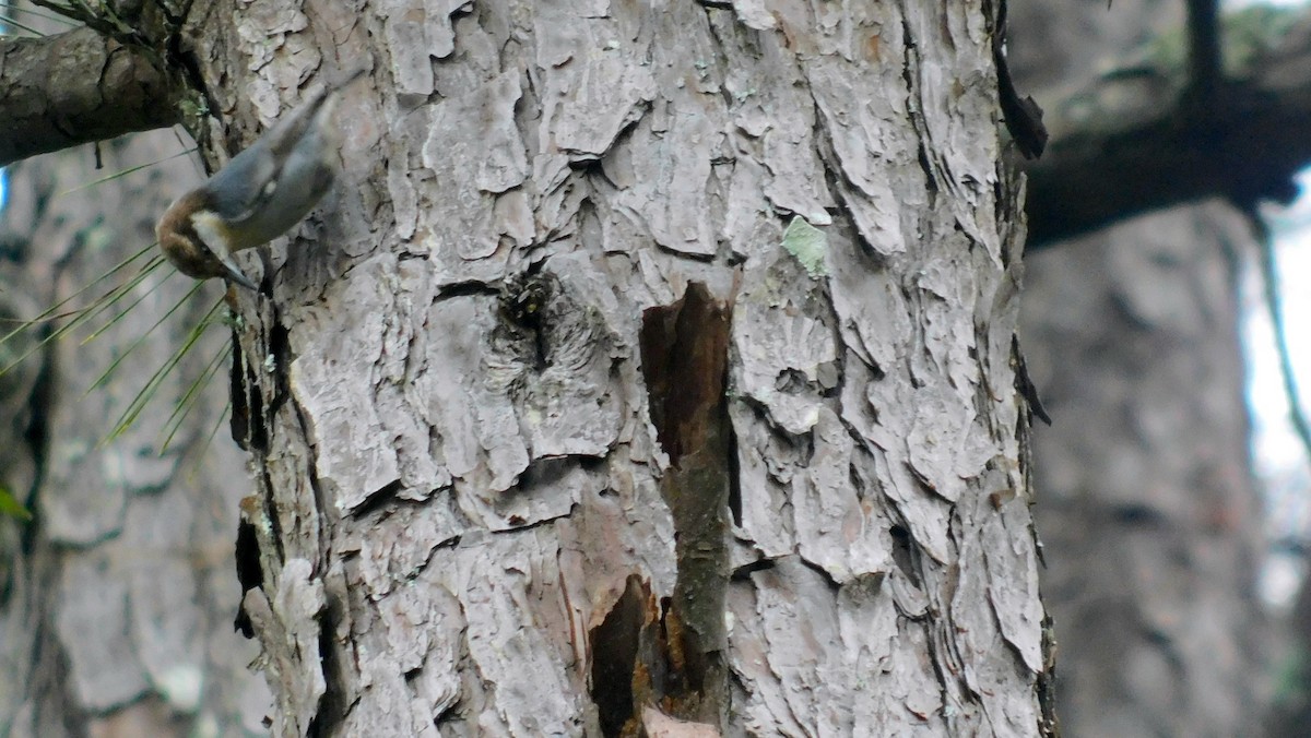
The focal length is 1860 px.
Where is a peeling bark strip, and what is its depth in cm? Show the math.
Pixel: (693, 490)
Edges: (688, 286), (700, 718)
Size in pixels = √((700 − 688)² + (718 − 286)²) = 432 px
Physical size ≈ 14.1 cm
Depth = focal length × physical size / size in pixels = 1860 × 14.1 / 432 = 60.7 cm
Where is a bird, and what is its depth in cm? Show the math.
Pixel: (257, 193)
Edges: (176, 266), (362, 75)
Size in pixels = √((362 − 176)² + (266 − 75)²) = 267 px
Physical size ≈ 9.8 cm
Depth = focal length × physical size / size in pixels = 1860 × 9.8 / 267 = 68.3 cm
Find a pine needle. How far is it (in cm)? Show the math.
Pixel: (160, 377)
Edges: (103, 443), (221, 301)
Size in pixels = √((221 − 103)² + (443 − 301)²) = 185 px
Physical size ≈ 8.2 cm
Depth = focal length × physical size / size in pixels = 1860 × 8.2 / 185 = 82.4 cm
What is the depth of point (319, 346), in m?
0.670
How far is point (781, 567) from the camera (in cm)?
63.6
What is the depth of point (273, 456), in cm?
68.0
